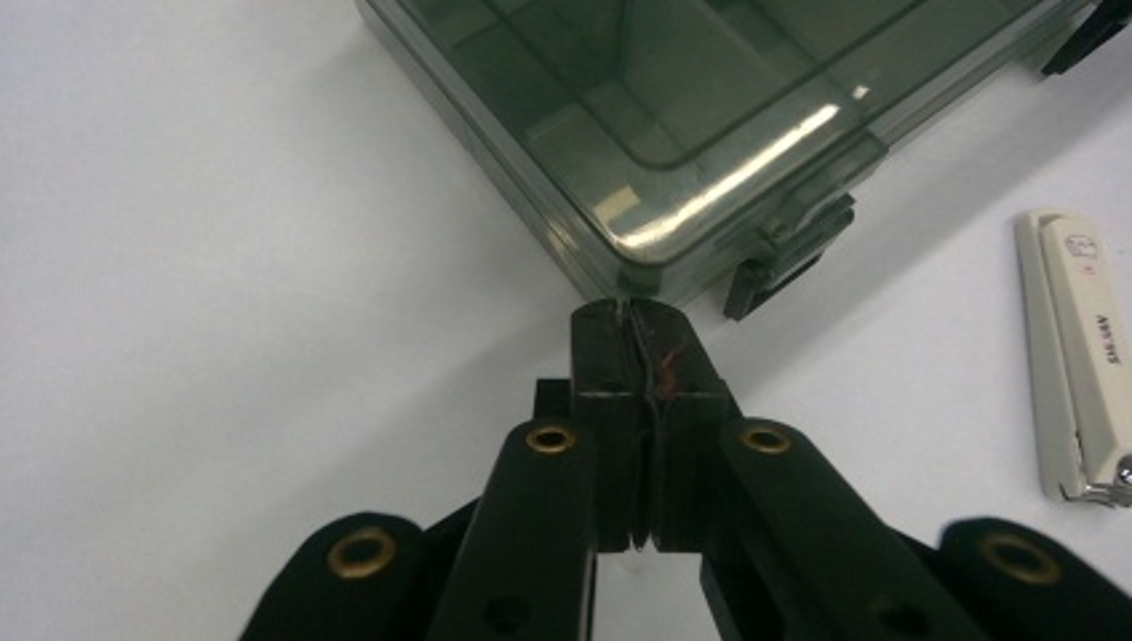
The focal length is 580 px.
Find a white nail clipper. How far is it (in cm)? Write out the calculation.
Position in the image: (1079, 340)
Endpoints: (1066, 211), (1094, 501)
Size in the image = √((1094 - 1066)² + (501 - 211)²) = 291 px
True size ≈ 6.8 cm
Depth = focal length × true size / size in the image = 580 × 6.8 / 291 = 13.6 cm
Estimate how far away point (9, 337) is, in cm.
14.0
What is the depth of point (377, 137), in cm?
15.7
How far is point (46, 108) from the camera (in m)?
0.160
